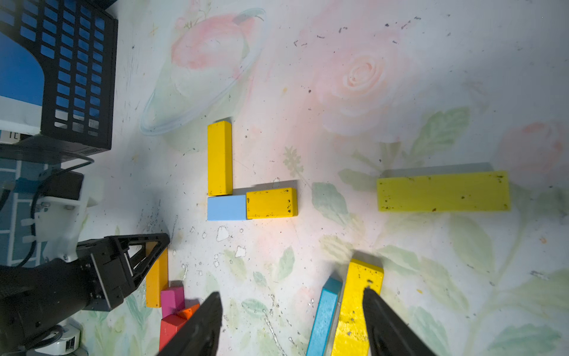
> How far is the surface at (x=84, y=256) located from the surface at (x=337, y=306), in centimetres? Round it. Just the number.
25
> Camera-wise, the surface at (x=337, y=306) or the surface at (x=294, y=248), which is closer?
surface at (x=337, y=306)
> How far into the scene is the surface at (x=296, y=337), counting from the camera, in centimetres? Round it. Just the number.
22
